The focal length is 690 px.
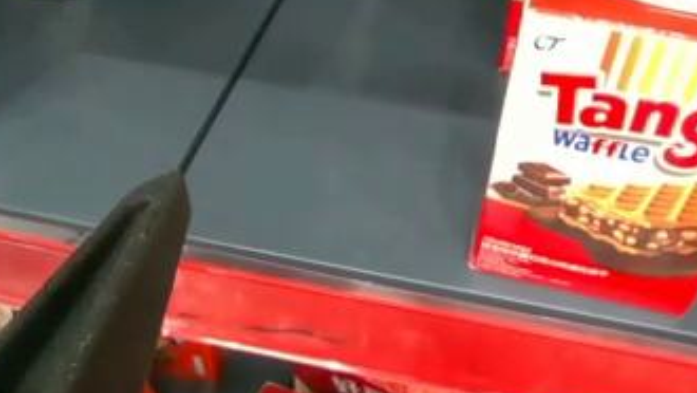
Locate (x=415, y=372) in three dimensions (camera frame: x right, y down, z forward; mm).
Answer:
(32, 83, 321)

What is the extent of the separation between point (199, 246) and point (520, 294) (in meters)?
0.151

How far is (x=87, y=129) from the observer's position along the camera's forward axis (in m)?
0.385

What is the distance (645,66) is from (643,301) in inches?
5.03

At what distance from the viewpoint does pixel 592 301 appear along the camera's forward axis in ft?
1.007

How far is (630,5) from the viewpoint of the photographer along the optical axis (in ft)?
0.704

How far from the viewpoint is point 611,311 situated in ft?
0.997

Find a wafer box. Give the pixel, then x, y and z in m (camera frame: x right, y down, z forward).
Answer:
(666,115), at (0.108, -0.027, 0.226)

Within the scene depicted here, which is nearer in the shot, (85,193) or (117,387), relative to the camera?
(117,387)

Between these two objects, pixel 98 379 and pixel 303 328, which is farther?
pixel 303 328

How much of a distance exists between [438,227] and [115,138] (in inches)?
7.01

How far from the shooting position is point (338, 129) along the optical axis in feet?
1.266

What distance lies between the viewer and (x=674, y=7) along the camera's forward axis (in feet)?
0.699

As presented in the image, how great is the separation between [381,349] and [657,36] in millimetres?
184

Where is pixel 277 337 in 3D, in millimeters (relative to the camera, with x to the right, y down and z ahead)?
(-33, 67, 332)

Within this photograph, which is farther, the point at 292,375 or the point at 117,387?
the point at 292,375

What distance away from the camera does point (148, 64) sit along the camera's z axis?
1.388ft

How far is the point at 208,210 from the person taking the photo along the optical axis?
347 millimetres
